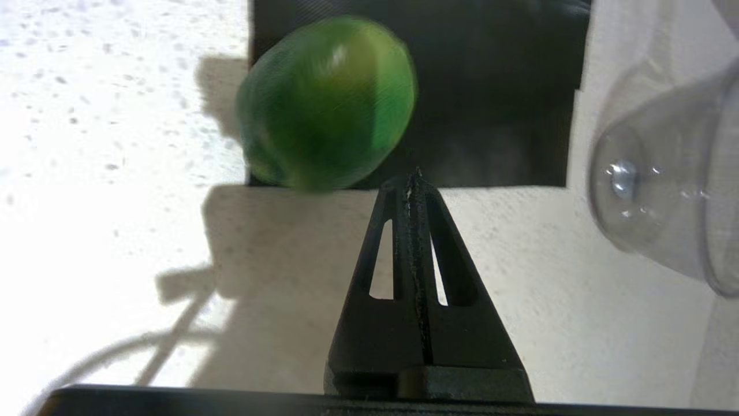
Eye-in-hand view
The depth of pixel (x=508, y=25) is 25.4 centimetres.
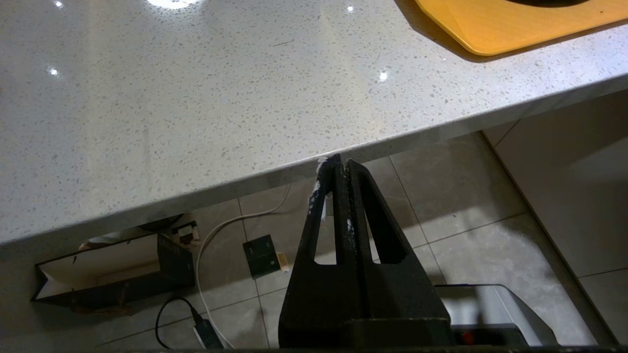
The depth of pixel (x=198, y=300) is 105.7 centimetres.
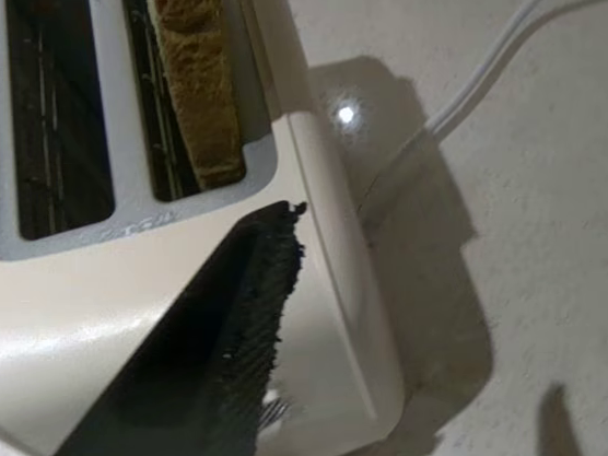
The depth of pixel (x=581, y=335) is 34.9 centimetres.
